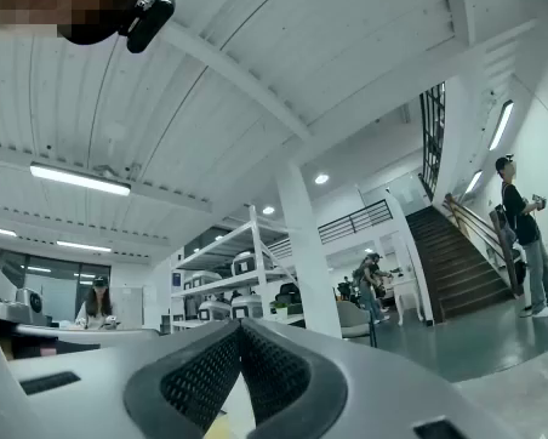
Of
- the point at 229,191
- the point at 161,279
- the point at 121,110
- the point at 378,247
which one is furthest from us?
the point at 378,247

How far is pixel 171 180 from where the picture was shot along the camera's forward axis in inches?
87.05

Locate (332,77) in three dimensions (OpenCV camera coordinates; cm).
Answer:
(57.3, -129.4, 145.0)

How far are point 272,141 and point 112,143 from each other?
166.6 centimetres

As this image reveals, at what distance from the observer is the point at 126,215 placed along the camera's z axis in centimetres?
265.0

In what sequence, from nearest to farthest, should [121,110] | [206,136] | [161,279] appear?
[121,110] → [206,136] → [161,279]

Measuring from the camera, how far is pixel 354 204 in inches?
272.81

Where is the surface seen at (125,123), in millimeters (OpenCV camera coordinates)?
(-1395, -977, 1318)

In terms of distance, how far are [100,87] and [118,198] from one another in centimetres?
180.1

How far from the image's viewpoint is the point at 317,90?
61.44 inches

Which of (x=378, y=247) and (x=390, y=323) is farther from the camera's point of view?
(x=378, y=247)

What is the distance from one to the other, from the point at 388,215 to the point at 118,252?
8653 millimetres

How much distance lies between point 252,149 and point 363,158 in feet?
17.994

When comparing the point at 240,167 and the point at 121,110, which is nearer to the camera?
the point at 121,110

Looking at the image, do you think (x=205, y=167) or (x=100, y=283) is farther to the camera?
(x=205, y=167)

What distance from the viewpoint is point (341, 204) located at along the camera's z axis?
7.221 meters

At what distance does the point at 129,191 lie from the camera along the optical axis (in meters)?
1.662

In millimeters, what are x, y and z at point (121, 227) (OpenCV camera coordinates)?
(-3056, 123, 2934)

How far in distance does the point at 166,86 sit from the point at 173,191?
152.6 cm

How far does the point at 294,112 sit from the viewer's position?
5.734 feet

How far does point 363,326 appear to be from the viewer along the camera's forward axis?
5.328ft

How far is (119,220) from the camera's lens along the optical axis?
2.695 meters

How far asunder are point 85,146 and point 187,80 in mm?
1382
